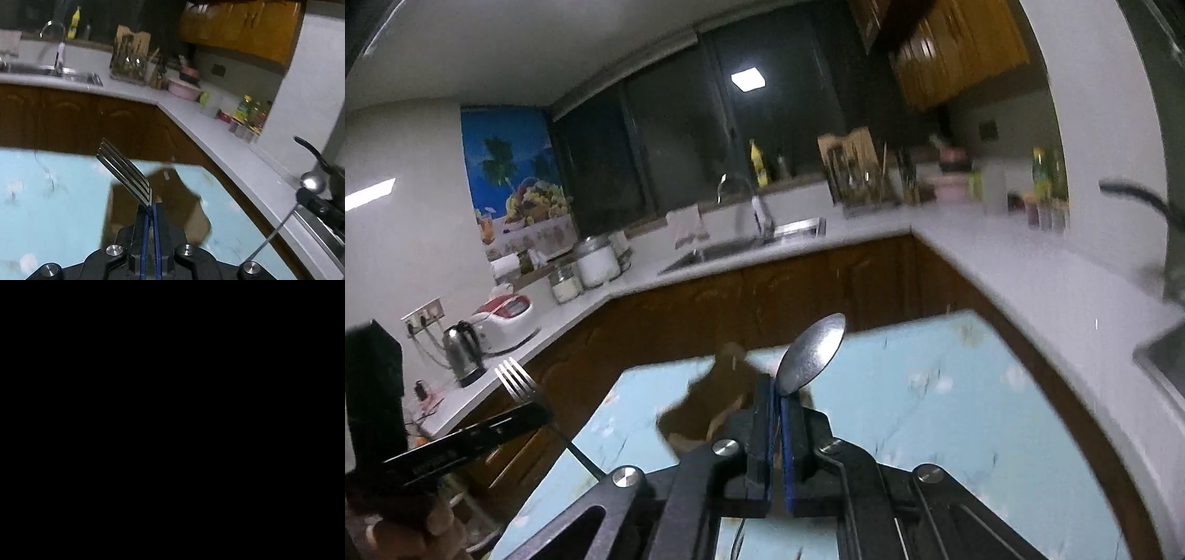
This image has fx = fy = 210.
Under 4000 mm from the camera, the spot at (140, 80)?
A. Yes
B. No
A
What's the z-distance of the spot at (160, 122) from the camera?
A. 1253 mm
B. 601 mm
A
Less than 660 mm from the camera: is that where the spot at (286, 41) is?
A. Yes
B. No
B
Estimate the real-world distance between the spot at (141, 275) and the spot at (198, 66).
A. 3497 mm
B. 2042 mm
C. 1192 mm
B
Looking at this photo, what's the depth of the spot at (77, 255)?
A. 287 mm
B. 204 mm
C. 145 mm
A
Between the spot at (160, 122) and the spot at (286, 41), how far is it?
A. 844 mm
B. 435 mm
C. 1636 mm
A
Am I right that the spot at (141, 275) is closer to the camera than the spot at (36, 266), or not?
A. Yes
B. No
A
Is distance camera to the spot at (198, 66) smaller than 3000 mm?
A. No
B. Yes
B
